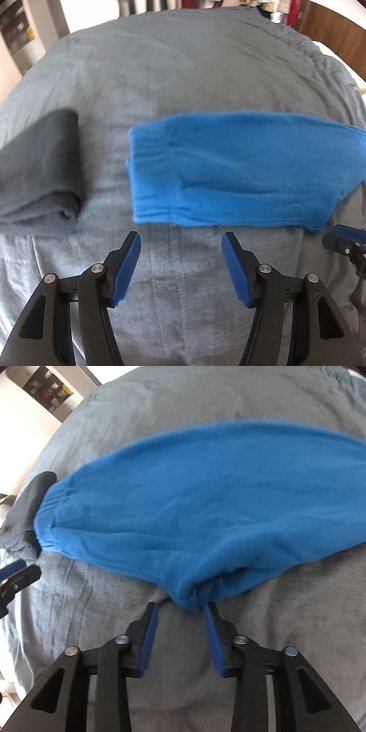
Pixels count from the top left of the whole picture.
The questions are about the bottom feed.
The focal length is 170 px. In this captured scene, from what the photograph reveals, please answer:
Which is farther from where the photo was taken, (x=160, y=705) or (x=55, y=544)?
(x=55, y=544)

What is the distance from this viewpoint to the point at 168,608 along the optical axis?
134 mm

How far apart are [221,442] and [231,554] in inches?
4.88

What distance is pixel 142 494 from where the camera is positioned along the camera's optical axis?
16.6cm

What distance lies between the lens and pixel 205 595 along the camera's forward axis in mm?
120

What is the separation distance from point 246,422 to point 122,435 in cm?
21.0

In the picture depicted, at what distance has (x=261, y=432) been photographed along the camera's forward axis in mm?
143

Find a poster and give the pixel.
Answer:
[46,388]

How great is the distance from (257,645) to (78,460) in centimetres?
40.7

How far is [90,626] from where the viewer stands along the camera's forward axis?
156 mm

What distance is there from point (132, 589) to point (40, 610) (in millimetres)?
200

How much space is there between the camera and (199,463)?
0.16 m

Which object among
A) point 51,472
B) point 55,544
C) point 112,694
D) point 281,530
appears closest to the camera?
point 112,694

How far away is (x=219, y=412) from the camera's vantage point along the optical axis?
0.627 feet

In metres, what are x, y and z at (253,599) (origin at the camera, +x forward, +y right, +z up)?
(0.113, 0.051, -0.035)

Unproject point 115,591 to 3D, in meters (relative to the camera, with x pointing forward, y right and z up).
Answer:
(0.158, -0.066, -0.041)

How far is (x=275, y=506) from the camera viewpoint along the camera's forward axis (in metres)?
0.12

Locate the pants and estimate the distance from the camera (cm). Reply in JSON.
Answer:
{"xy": [191, 591], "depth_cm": 12.0}

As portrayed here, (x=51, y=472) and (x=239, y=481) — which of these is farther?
(x=51, y=472)
